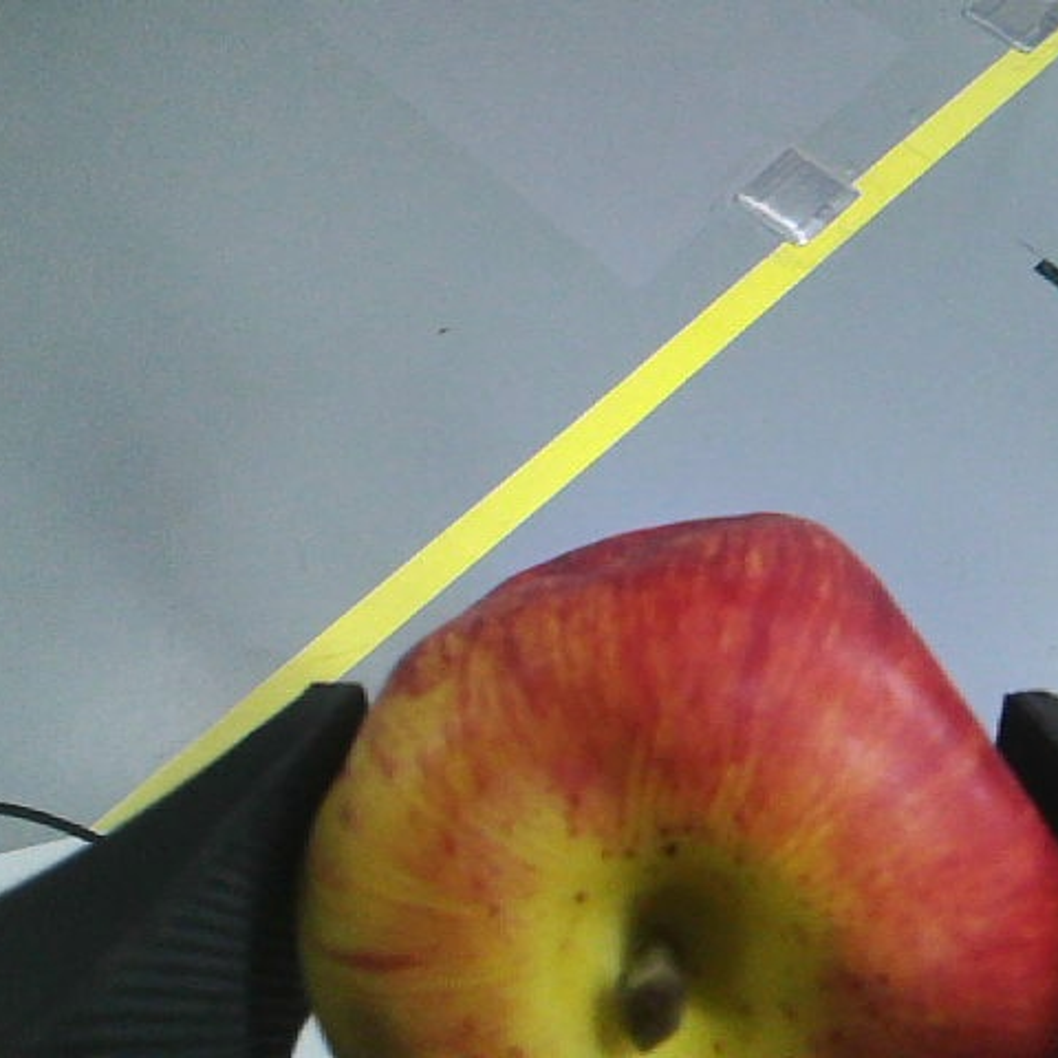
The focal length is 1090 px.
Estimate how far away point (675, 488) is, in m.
1.22
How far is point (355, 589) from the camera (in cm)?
118.5
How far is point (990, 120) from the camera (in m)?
1.44
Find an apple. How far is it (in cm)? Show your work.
Position in the image: (675, 803)
Endpoints: (333, 785), (1017, 785)
Span in pixels = 1017 - 333 = 684 px
Real span ≈ 6.1 cm
Depth = focal length * real span / span in pixels = 1090 * 6.1 / 684 = 9.7 cm
